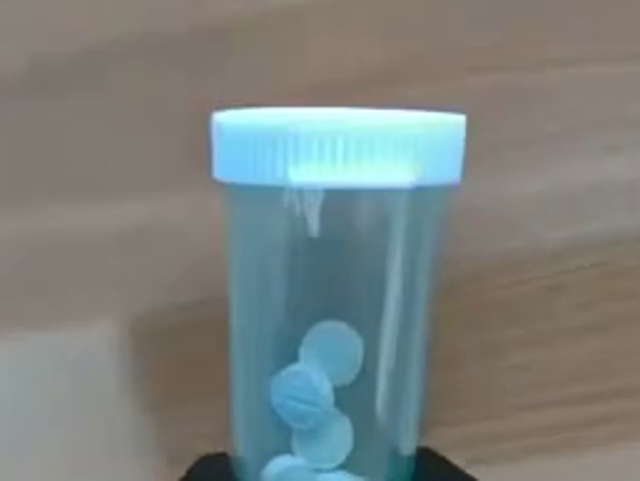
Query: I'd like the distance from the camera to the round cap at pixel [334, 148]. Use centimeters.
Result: 8.3 centimeters
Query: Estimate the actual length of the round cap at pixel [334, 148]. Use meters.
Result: 0.027 meters
